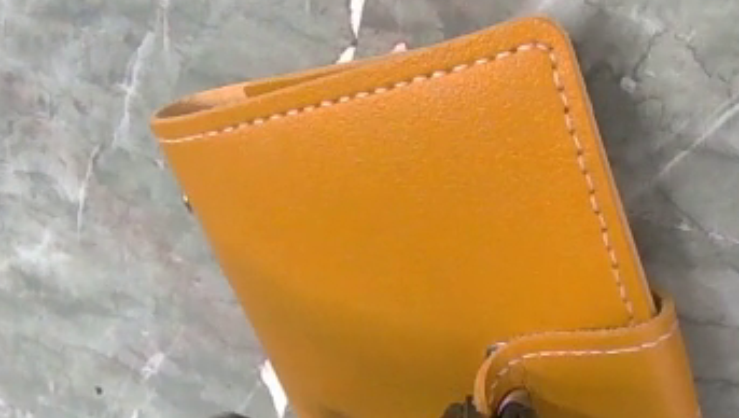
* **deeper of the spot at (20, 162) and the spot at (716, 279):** The spot at (20, 162)
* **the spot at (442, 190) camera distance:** 13.7cm
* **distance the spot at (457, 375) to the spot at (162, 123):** 6.1cm
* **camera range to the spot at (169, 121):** 15.3cm
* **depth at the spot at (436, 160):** 13.5cm
